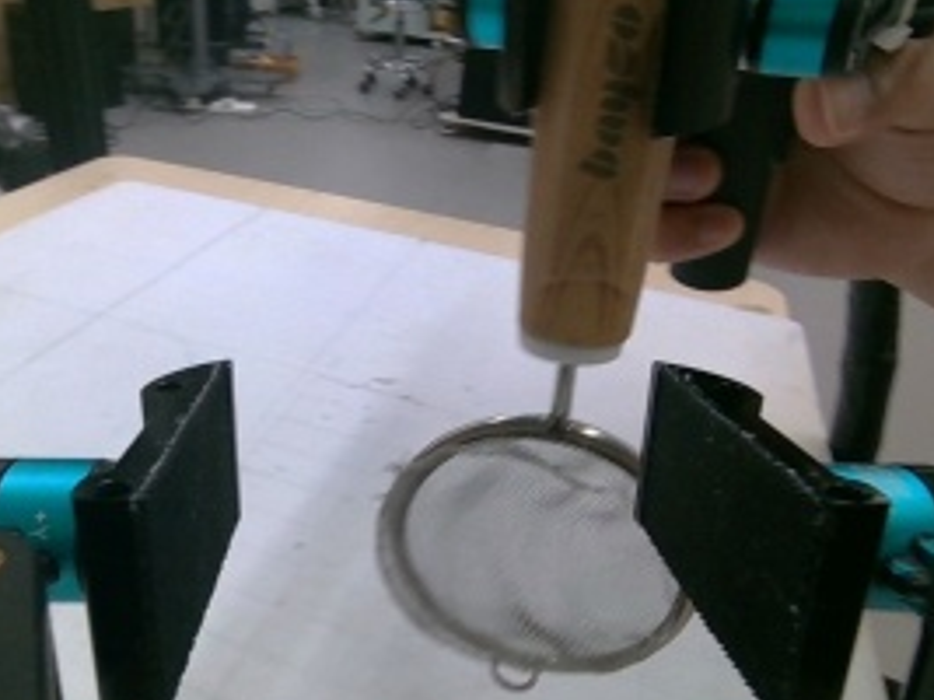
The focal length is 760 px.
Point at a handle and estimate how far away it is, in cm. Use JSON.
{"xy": [592, 155], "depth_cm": 12.3}
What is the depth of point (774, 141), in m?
0.198
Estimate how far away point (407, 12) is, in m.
4.183
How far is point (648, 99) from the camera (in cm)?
11.6
